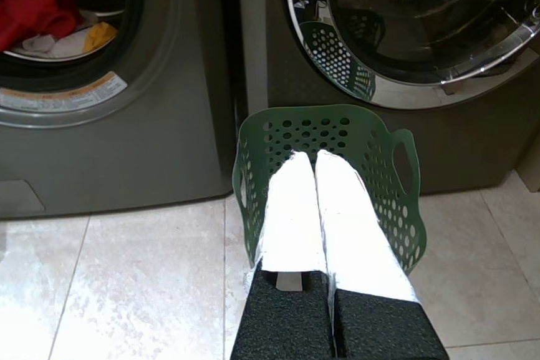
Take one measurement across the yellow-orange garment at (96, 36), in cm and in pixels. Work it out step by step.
Physical span ≈ 7.3 cm
Endpoints: (83, 46), (111, 25)
Apparent span = √((111 - 83)² + (46 - 25)²) = 35 px
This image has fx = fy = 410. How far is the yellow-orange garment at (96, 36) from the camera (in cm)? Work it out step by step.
Depth = focal length × physical span / apparent span = 410 × 7.3 / 35 = 85.5 cm
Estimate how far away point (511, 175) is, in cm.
109.5
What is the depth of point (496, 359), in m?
0.787
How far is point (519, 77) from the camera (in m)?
0.799
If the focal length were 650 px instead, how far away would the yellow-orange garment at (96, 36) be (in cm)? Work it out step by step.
Depth = focal length × physical span / apparent span = 650 × 7.3 / 35 = 135.6 cm
